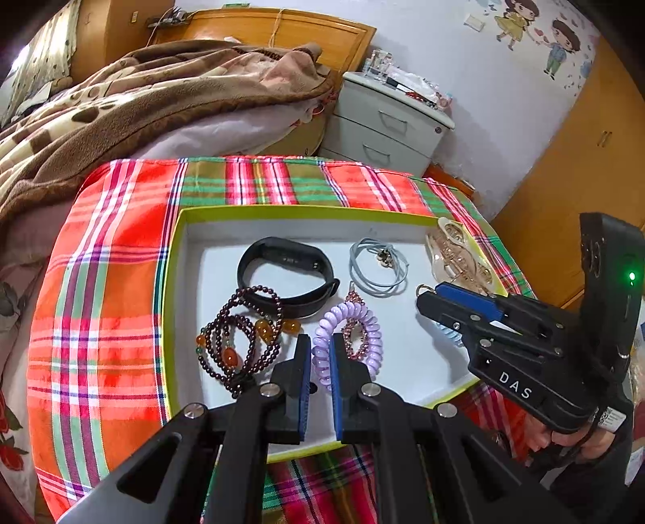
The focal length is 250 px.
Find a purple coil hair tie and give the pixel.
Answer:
[363,319]

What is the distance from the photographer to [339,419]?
0.229 feet

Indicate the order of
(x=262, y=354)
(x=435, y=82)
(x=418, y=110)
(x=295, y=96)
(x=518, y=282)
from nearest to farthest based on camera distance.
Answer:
(x=262, y=354)
(x=518, y=282)
(x=295, y=96)
(x=418, y=110)
(x=435, y=82)

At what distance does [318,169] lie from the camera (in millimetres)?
267

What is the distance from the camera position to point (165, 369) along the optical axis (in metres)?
0.088

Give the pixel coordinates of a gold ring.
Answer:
(422, 287)

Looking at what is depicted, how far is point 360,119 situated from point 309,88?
231 millimetres

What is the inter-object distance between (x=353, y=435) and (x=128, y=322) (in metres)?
0.141

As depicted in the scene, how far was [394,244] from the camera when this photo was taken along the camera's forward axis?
0.751 ft

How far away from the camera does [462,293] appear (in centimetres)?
16.4

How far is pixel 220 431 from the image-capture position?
0.206ft

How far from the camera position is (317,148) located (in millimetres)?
816

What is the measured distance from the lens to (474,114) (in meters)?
0.861

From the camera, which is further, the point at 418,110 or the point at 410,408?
the point at 418,110

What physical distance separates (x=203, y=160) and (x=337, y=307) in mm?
211

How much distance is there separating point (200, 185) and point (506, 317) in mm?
281

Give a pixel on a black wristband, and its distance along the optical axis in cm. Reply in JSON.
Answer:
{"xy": [286, 262], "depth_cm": 17.3}

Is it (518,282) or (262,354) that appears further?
(518,282)

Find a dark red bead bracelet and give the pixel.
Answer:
(238, 343)

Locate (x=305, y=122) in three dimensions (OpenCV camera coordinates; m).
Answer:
(-0.041, -0.487, 0.674)

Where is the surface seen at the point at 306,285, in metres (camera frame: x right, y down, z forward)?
(-0.008, 0.006, 0.174)
